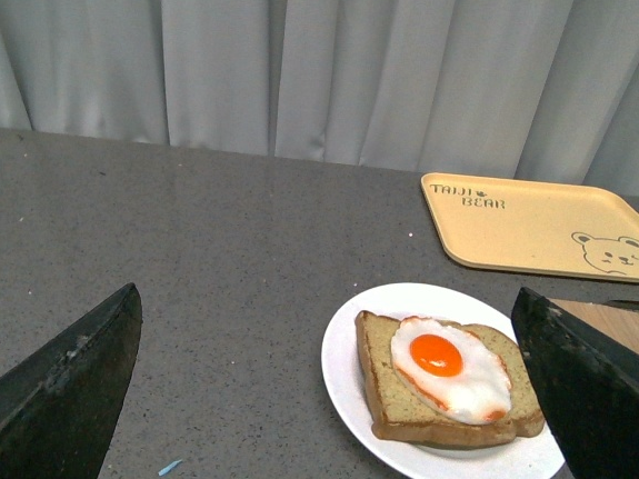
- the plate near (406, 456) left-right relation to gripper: right
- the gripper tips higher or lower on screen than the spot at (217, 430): higher
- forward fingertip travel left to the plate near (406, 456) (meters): 0.11
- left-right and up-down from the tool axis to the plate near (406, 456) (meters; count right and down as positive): [0.08, 0.23]
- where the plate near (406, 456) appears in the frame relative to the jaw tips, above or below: below
